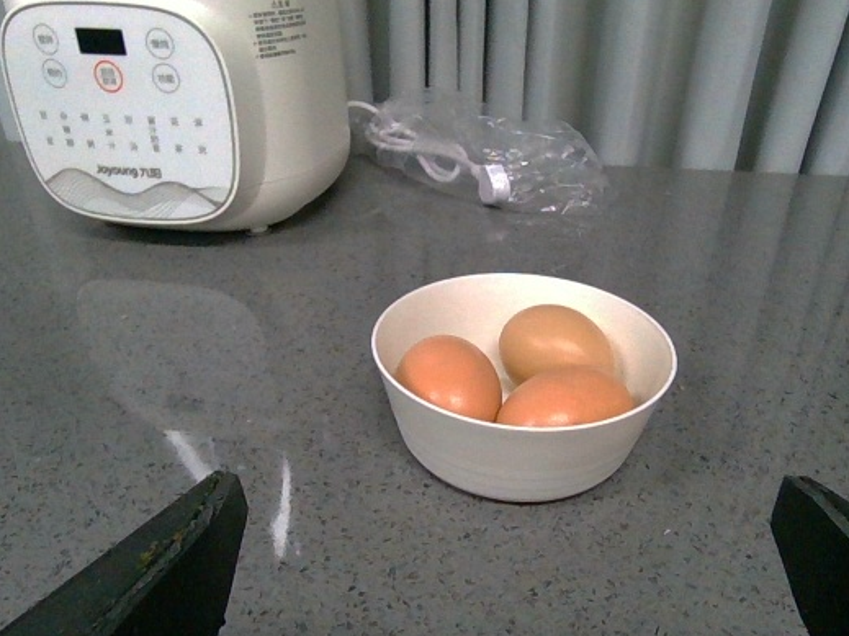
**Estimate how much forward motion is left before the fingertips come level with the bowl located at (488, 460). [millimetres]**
101 mm

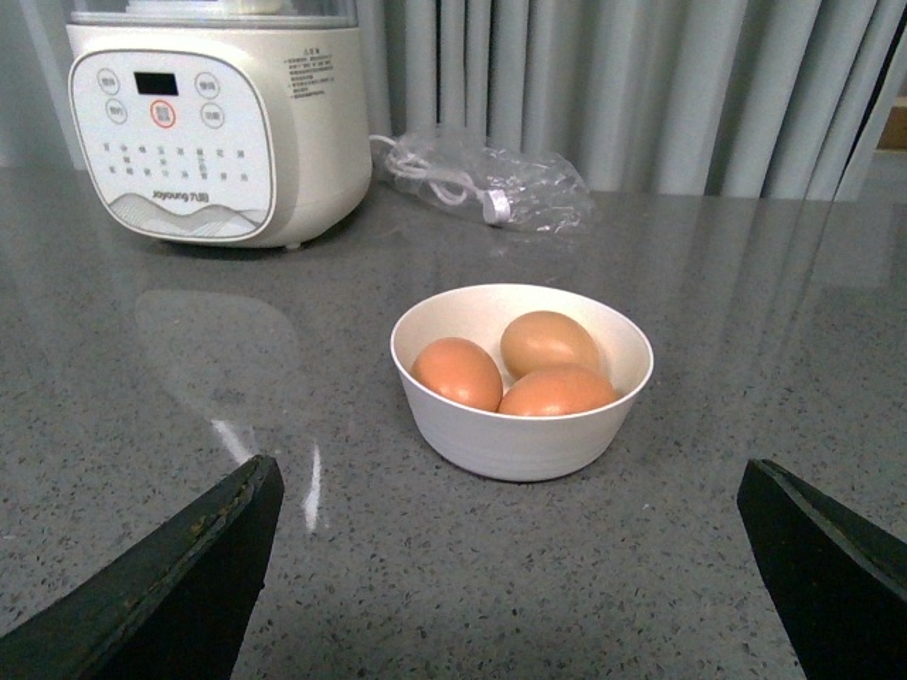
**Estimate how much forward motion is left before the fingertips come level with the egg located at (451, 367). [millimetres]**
137 mm

